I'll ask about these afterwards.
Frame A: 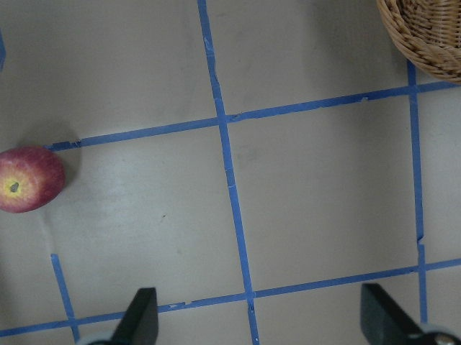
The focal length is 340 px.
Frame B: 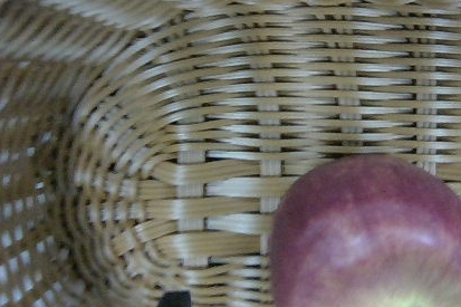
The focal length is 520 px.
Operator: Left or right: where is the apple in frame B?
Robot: Right
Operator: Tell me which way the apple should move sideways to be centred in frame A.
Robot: Right
